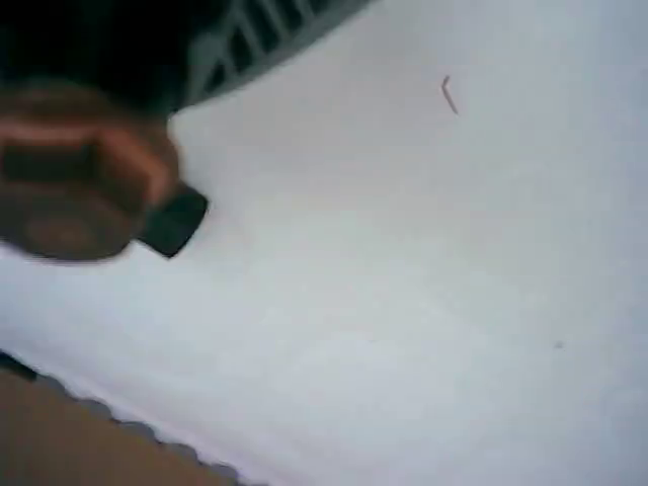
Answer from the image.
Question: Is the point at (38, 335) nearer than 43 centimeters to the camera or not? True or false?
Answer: True

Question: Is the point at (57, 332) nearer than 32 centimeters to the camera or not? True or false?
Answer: True

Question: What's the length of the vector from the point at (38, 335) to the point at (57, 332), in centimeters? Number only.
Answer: 0.9

